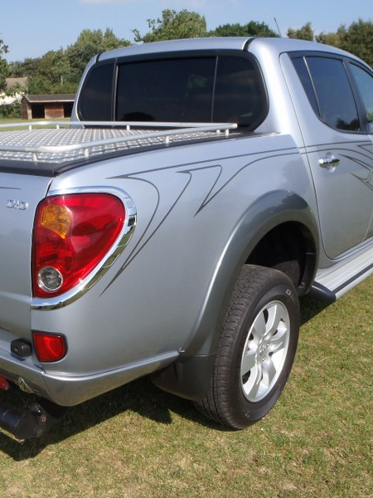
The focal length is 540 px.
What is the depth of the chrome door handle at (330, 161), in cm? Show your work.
Edges: (318, 163), (339, 159)
Actual size ≈ 11.0 cm
Size in pixels = √((339 − 318)² + (163 − 159)²) = 21 px
Distance from the camera = focal length × actual size ÷ size in pixels = 540 × 11.0 ÷ 21 = 282.9 cm
